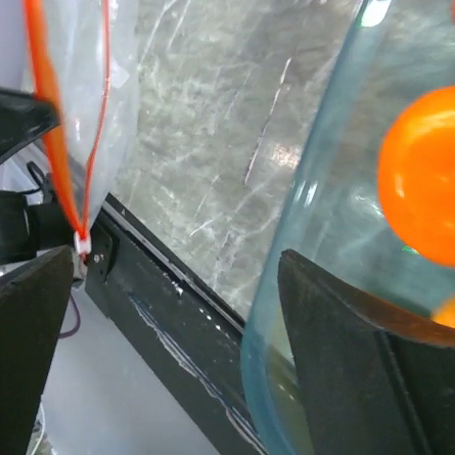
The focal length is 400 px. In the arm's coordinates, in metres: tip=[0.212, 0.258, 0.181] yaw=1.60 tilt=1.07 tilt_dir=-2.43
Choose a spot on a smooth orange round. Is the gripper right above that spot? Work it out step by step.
Smooth orange round: at (441, 169)
Going straight down, the gripper lands at: (379, 215)
Offset right in the picture ≈ 0.051 m
Offset up in the picture ≈ 0.032 m
Picture right, in the arm's axes = (cos(yaw), sin(yaw)) = (cos(1.60), sin(1.60)) = (-0.029, 1.000)
Picture up, in the arm's axes = (-sin(yaw), cos(yaw)) = (-1.000, -0.029)
Move = offset right · picture right + offset up · picture up = 0.051 · (-0.029, 1.000) + 0.032 · (-1.000, -0.029) = (-0.033, 0.050) m
Goal = tip + move = (0.212, 0.258) + (-0.033, 0.050) = (0.179, 0.308) m
Length of the move = √((-0.033)² + 0.050²) = 0.060 m
Lined up (within 0.02 m)? 0.060 ≥ 0.02, so no
